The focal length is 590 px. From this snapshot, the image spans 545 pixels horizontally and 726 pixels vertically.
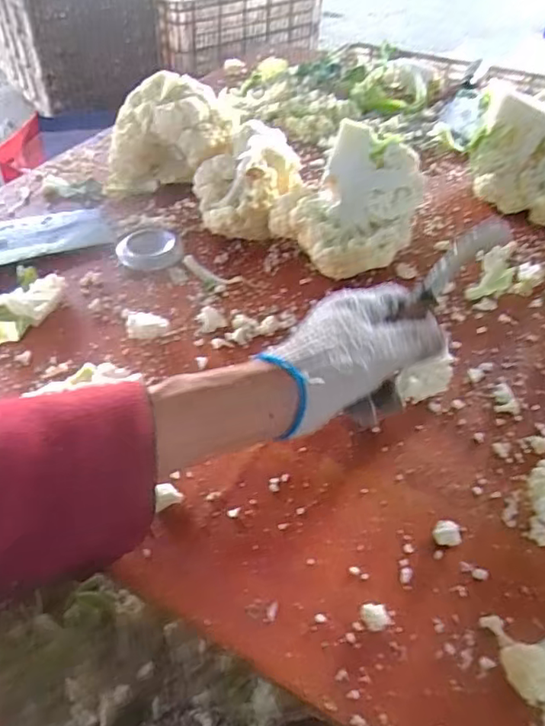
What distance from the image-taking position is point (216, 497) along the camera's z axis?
37.9 centimetres

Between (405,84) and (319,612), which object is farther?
(405,84)

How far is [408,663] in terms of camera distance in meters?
0.317

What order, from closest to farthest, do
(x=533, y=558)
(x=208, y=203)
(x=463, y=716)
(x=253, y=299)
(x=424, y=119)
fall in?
(x=463, y=716) → (x=533, y=558) → (x=253, y=299) → (x=208, y=203) → (x=424, y=119)

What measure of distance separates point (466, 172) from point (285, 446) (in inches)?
17.15

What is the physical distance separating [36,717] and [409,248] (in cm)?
60.2

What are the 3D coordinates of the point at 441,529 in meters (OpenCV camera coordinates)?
(0.104, 0.102, 0.361)

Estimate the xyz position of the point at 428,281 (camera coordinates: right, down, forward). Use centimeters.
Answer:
(10.8, -5.6, 40.4)

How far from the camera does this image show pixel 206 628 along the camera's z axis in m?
0.326

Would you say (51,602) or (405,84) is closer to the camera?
(51,602)

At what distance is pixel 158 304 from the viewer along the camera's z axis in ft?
1.668

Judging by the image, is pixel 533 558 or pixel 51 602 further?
pixel 51 602

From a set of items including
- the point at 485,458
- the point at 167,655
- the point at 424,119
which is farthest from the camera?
the point at 424,119

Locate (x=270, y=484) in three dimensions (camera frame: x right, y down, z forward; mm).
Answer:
(-2, 80, 387)

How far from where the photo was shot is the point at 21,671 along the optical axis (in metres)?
0.621

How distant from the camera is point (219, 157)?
0.557 meters

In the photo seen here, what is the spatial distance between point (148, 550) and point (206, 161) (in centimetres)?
36.8

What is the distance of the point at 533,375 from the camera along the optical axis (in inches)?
18.13

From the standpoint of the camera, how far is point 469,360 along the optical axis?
469 mm

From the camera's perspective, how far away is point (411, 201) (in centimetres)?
53.2

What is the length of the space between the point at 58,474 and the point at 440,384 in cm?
27.9

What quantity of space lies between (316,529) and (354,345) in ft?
0.387

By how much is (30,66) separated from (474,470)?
1411mm
